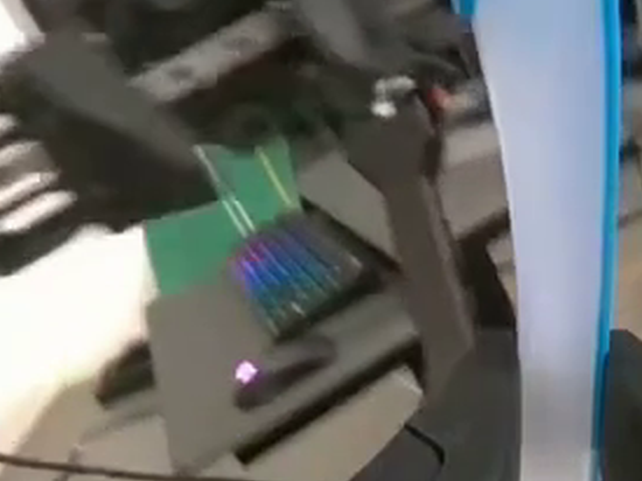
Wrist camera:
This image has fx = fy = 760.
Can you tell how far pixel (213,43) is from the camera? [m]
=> 0.253 m
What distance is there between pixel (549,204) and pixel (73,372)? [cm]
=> 369.6 cm
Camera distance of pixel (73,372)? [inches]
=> 141.0 in
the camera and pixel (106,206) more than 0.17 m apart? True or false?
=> true
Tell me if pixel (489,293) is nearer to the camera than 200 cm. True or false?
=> true
